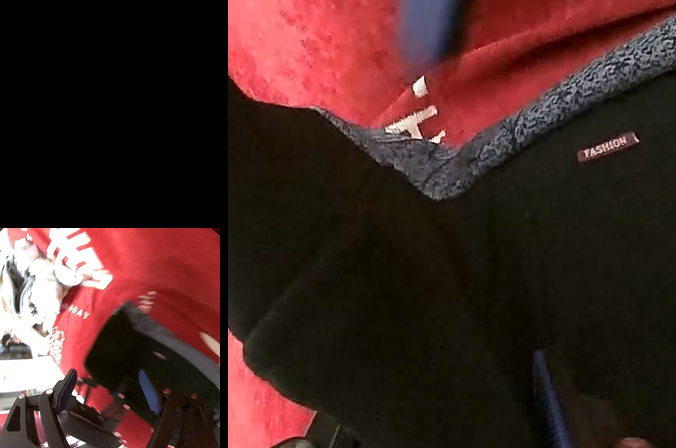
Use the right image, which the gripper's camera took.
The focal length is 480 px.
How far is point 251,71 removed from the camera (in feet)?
0.96

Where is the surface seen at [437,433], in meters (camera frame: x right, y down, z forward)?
(-0.003, 0.035, 0.076)

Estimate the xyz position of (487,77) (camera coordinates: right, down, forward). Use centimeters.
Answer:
(2.0, -8.2, 26.3)

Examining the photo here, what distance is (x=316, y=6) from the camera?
25.1 cm

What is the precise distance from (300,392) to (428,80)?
23.5cm

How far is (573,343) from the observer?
12.7 centimetres

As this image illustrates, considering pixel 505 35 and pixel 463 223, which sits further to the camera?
pixel 505 35

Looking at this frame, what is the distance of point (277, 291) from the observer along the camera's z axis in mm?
67

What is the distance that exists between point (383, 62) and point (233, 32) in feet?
0.34

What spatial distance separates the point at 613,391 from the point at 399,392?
2.61 inches

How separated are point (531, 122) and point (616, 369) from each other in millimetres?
94

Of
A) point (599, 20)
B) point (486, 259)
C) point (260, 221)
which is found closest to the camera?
point (260, 221)

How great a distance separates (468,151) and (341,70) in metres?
0.13

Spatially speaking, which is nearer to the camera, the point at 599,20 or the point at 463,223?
the point at 463,223

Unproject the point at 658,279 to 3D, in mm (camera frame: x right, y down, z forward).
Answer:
(55, 15, 121)

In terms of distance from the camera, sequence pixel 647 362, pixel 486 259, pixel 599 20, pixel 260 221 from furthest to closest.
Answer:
pixel 599 20
pixel 486 259
pixel 647 362
pixel 260 221

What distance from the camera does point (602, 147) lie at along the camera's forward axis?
15.1 cm

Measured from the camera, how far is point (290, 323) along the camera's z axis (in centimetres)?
6.6

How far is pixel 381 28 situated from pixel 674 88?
171mm

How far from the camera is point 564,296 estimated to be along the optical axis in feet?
0.44

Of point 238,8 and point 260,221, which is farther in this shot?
point 238,8

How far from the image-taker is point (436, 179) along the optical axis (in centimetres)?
19.3

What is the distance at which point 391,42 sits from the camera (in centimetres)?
26.0
